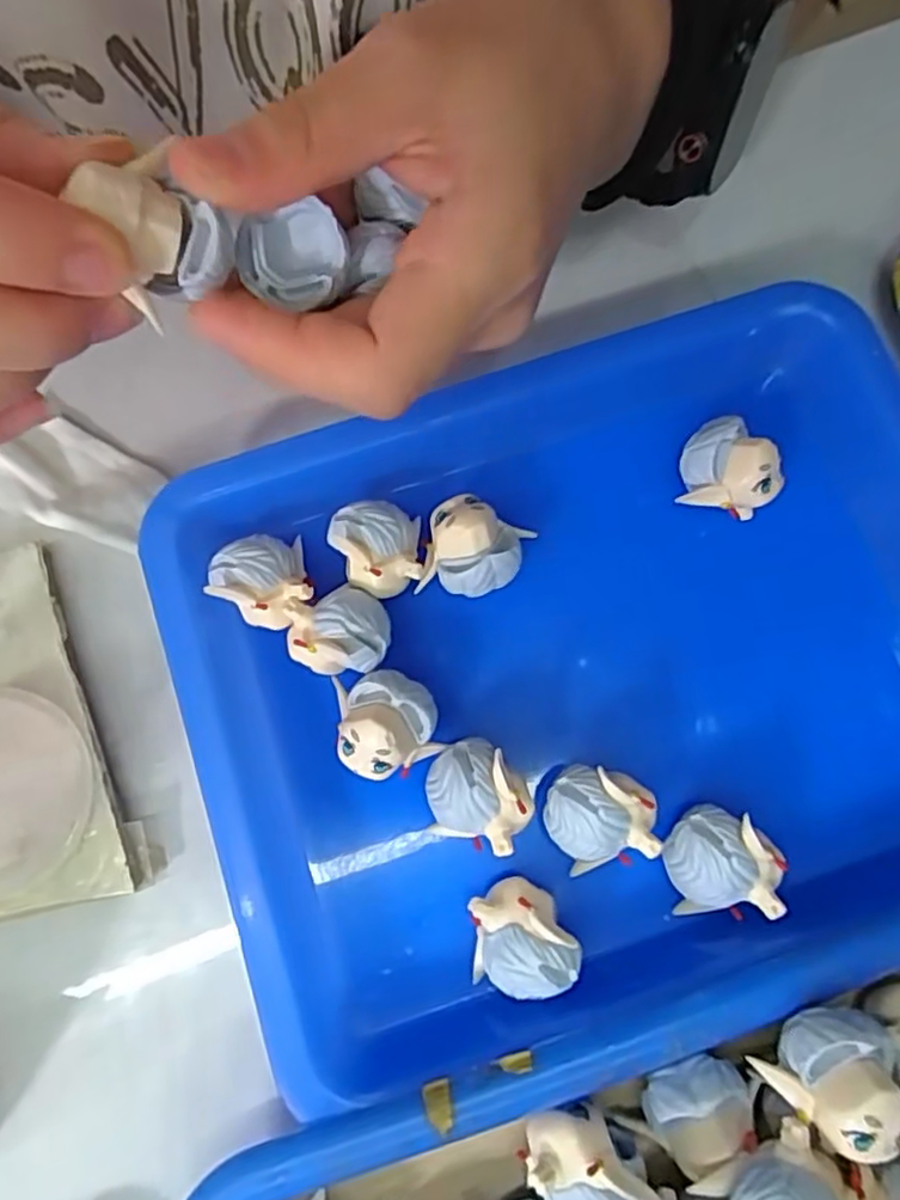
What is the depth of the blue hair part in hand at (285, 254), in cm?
16.1
